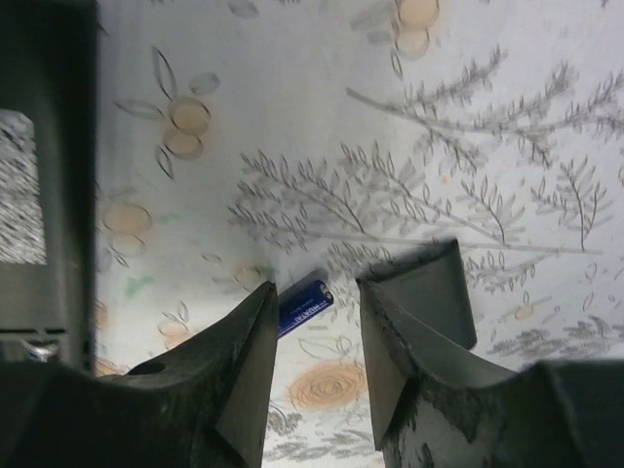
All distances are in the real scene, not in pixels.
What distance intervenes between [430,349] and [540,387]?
53 mm

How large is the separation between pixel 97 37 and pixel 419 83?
0.08 meters

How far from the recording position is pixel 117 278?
134 mm

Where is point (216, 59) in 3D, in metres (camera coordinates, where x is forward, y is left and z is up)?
(0.098, 0.022, 0.040)

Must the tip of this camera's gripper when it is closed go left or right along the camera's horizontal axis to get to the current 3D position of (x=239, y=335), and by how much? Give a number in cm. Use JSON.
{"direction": "left", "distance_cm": 1.9}

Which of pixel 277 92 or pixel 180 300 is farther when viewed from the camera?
pixel 180 300

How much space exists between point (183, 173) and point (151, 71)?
2.7 cm

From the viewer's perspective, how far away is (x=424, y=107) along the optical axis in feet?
0.38

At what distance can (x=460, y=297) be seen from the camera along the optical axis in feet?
0.54

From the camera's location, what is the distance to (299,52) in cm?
10.1

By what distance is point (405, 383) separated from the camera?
2.64 inches

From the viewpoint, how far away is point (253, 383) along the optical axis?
0.10 m

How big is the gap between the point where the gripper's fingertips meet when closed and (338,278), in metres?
0.01

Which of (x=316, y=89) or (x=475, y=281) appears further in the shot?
(x=475, y=281)

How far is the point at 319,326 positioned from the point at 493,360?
0.11m

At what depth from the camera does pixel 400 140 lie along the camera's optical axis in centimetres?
12.1

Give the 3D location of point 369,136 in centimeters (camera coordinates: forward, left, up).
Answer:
(11.9, -1.6, 2.8)

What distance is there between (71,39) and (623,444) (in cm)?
9.9

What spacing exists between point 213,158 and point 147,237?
0.03 meters

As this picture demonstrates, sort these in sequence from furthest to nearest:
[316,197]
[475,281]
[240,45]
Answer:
[475,281] → [316,197] → [240,45]

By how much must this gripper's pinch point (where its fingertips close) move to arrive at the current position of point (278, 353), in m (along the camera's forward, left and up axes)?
(0.027, 0.016, -0.030)

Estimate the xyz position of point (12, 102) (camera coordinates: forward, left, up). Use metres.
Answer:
(0.082, 0.058, 0.025)

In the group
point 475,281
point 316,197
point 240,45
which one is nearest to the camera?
point 240,45

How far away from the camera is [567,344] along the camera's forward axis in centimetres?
22.2

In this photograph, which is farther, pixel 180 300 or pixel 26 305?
pixel 180 300

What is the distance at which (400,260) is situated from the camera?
154 mm

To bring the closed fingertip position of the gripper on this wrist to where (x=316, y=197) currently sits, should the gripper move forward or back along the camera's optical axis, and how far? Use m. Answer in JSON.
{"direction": "back", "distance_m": 0.020}
